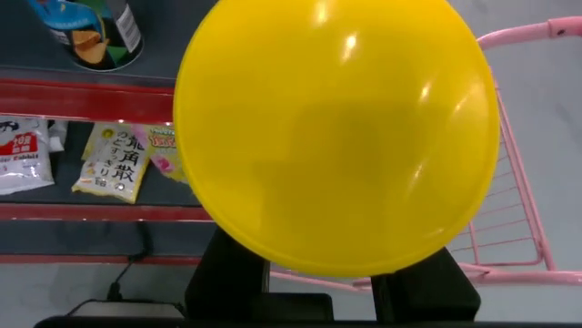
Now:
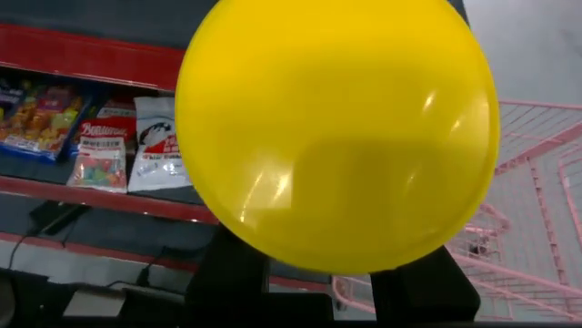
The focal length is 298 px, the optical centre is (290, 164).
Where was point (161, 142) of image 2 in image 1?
[9, 142]
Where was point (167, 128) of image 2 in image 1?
[15, 126]
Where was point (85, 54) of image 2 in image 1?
out of view
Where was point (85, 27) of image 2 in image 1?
out of view
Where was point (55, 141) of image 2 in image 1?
out of view
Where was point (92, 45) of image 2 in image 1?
out of view
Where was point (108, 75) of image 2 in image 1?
out of view
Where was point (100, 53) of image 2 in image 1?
out of view
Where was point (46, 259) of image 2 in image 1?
out of view
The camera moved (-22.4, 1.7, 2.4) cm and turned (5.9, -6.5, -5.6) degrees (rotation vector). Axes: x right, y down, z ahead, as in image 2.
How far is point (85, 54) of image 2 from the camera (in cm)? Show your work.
Same point in image 1: out of view, so can't triangulate
Estimated depth ≈ 26.6 cm
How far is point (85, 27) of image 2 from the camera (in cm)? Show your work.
Same point in image 1: out of view, so can't triangulate
Estimated depth ≈ 26.4 cm
